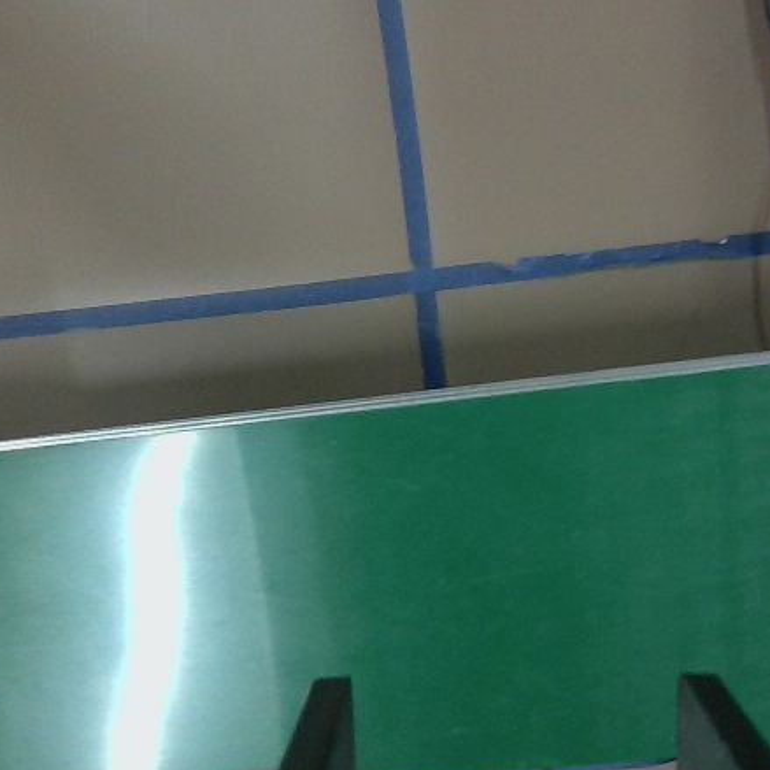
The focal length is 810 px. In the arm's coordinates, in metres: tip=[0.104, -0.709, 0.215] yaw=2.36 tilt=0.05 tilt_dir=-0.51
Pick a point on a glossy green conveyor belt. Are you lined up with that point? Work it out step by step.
Glossy green conveyor belt: at (513, 562)
Spot straight below the gripper: (503, 538)
Error right in the image ≈ 0.004 m
Error up in the image ≈ -0.009 m
Image right, in the arm's axes = (cos(yaw), sin(yaw)) = (cos(2.36), sin(2.36)) = (-0.710, 0.704)
Image up, in the arm's axes = (-sin(yaw), cos(yaw)) = (-0.704, -0.710)
Move = error right · image right + error up · image up = 0.004 · (-0.710, 0.704) + (-0.009) · (-0.704, -0.710) = (0.003, 0.009) m
Goal = tip + move = (0.104, -0.709) + (0.003, 0.009) = (0.107, -0.700) m
Length of the move = √(0.003² + 0.009²) = 0.009 m
Lined up (within 0.02 m)? 0.009 < 0.02, so yes
